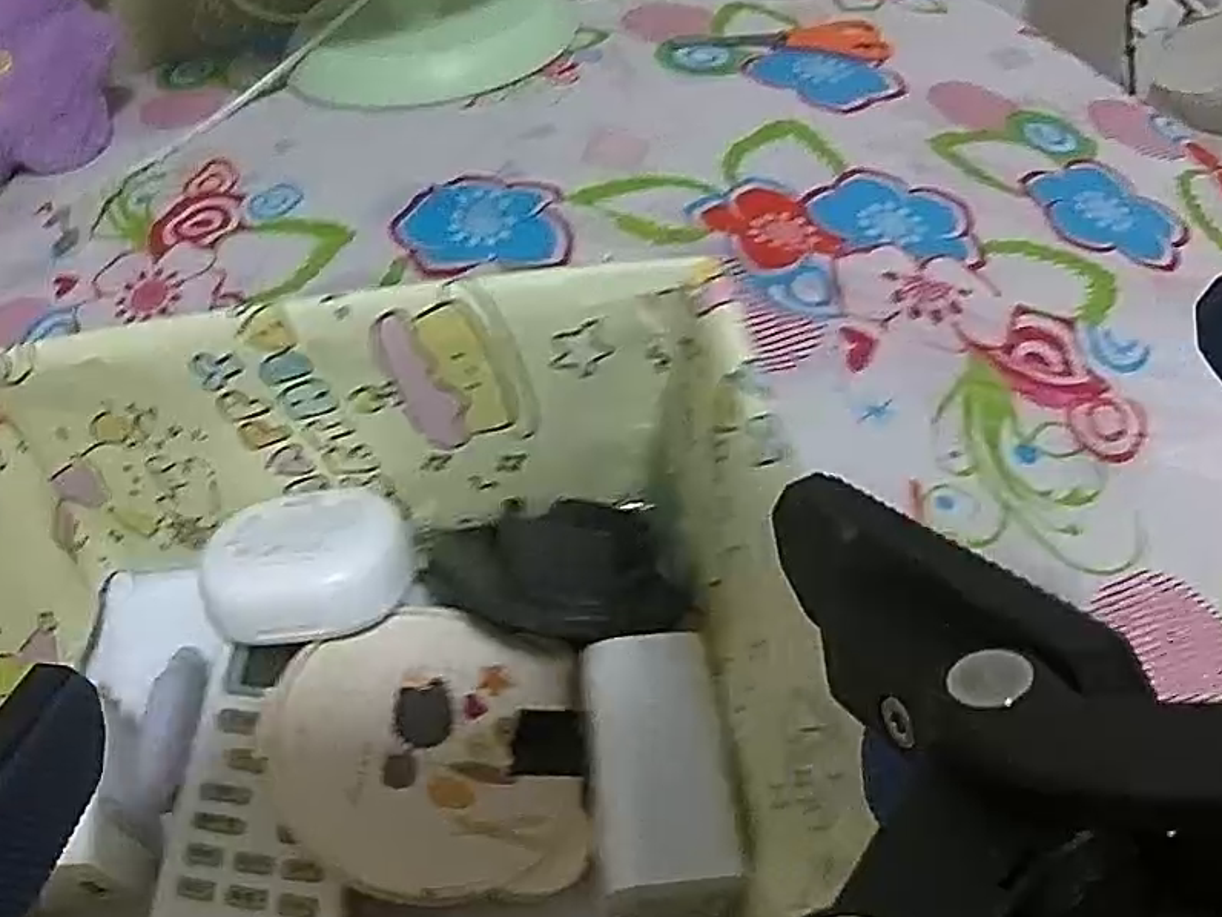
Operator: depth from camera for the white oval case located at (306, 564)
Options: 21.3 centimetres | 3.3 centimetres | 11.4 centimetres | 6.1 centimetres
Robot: 21.3 centimetres
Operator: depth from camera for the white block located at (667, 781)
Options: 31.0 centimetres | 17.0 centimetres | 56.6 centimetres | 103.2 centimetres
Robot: 17.0 centimetres
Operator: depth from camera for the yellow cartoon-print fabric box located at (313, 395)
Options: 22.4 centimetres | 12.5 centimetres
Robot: 22.4 centimetres
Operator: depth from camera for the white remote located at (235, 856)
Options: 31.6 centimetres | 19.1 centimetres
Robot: 19.1 centimetres
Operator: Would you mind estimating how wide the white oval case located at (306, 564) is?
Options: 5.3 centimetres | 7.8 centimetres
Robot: 5.3 centimetres
